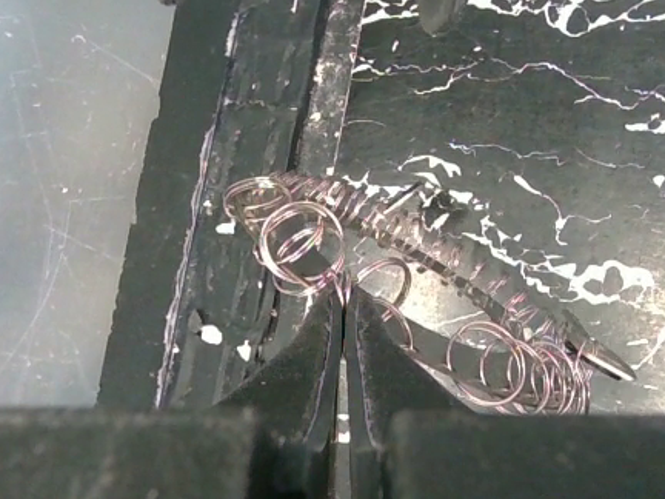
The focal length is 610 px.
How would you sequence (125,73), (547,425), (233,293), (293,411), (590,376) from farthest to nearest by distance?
(125,73) → (233,293) → (590,376) → (293,411) → (547,425)

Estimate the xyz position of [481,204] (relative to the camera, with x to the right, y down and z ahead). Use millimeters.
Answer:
(91, -28, 365)

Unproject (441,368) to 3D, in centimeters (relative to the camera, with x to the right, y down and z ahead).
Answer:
(6.1, 6.6, 33.8)

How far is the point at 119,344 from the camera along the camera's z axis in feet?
1.507

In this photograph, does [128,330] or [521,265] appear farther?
[128,330]

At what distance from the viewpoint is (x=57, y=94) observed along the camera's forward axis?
0.501 metres

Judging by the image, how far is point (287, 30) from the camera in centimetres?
42.6

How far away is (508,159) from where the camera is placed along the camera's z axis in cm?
36.1

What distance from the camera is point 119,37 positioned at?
48.0 centimetres

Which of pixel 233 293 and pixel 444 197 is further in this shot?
pixel 233 293

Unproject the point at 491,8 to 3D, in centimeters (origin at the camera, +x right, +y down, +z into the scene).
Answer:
(10.0, -15.1, 36.9)

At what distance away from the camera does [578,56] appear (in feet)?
1.144

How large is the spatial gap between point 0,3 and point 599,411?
0.577 meters

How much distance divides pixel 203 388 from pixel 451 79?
271 millimetres

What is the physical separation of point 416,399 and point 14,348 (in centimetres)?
50.0

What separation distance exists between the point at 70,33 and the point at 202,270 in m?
0.240

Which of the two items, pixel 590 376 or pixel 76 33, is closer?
pixel 590 376

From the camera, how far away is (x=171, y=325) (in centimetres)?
44.3

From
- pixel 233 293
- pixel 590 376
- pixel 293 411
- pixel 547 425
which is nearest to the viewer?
pixel 547 425

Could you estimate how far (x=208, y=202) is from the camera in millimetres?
440

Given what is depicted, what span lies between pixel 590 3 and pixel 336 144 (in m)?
0.179

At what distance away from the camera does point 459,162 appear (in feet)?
1.219

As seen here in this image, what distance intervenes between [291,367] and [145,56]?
0.432 metres
